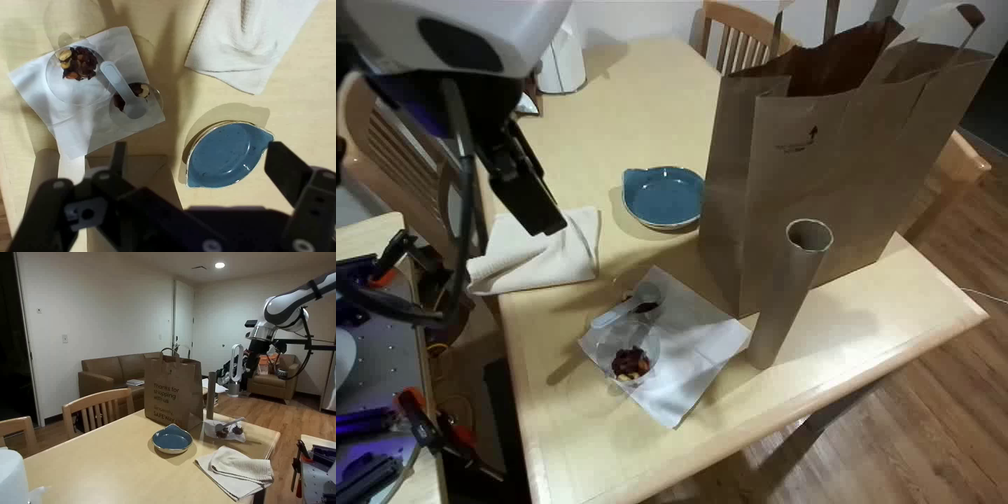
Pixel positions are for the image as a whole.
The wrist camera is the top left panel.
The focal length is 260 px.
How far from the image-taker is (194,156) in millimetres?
581

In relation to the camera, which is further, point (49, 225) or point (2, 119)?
point (2, 119)

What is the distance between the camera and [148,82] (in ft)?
1.514

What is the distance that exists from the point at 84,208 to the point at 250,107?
0.511 m

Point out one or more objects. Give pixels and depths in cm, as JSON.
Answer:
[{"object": "pale spoon", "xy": [118, 84], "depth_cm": 36.7}, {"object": "table", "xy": [317, 112], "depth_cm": 63.3}, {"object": "blue plate", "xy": [225, 154], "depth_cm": 60.8}]

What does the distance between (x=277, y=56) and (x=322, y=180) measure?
444 millimetres

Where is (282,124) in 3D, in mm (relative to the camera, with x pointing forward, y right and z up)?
(623, 268, 4)

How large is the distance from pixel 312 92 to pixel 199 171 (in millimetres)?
307

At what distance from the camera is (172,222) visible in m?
0.081

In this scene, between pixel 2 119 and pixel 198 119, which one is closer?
pixel 2 119

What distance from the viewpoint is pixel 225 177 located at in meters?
0.631

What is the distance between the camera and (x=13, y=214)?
52.7 cm

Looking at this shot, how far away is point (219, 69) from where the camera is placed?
472 mm

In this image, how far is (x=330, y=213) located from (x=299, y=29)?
0.499 m

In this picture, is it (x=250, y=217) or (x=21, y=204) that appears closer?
(x=250, y=217)

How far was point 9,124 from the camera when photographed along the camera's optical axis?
0.427m

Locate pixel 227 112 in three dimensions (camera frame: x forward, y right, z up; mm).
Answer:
(554, 124, 29)

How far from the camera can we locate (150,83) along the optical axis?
0.468 metres
